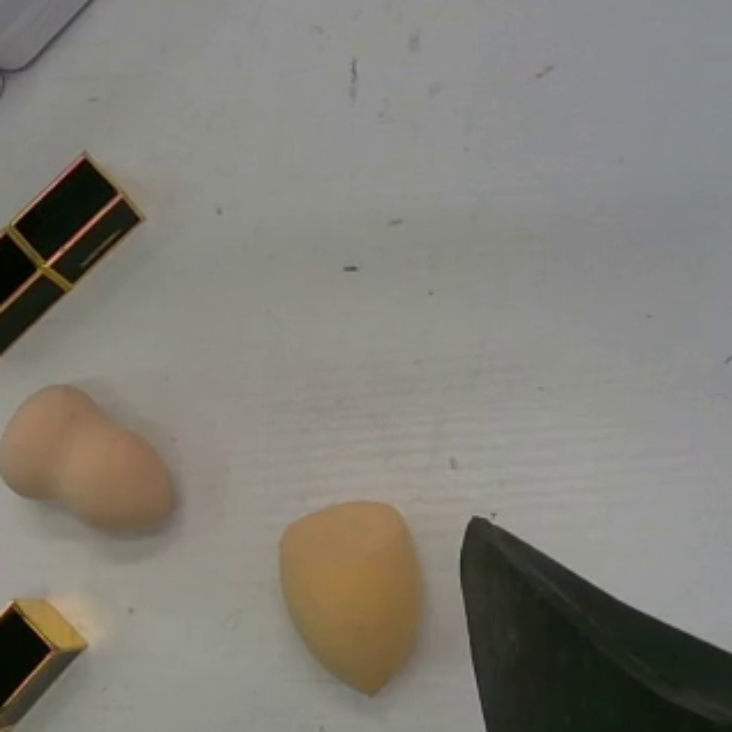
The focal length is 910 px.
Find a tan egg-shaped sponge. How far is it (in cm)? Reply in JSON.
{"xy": [346, 558], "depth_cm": 25.5}
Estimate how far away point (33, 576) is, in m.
0.307
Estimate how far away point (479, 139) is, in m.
0.300
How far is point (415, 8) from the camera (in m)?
0.312
